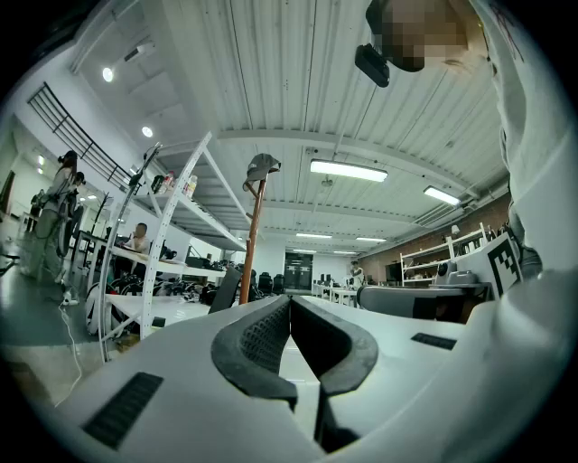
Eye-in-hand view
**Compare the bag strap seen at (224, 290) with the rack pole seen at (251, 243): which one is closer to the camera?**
The bag strap.

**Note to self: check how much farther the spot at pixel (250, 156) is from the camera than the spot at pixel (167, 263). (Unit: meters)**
The gap is 1.52 m.

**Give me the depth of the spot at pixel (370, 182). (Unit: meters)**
Estimated at 2.42 m.

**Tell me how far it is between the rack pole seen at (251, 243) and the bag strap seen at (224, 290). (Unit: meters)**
It's about 0.22 m.

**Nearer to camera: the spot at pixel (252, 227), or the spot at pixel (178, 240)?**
The nearer one is the spot at pixel (252, 227).

